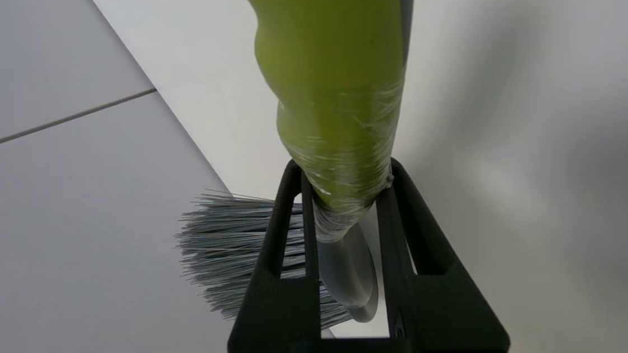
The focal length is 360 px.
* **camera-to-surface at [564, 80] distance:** 125 millimeters
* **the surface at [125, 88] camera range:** 341 millimeters
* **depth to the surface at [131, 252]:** 292 millimeters
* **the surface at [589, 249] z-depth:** 146 millimeters
